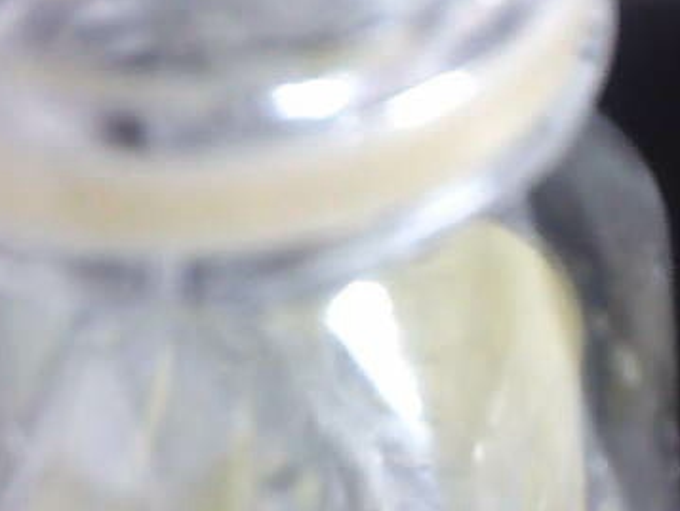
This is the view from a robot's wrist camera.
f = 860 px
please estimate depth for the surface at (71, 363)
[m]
Approximately 0.215 m.

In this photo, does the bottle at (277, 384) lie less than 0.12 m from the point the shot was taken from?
No.

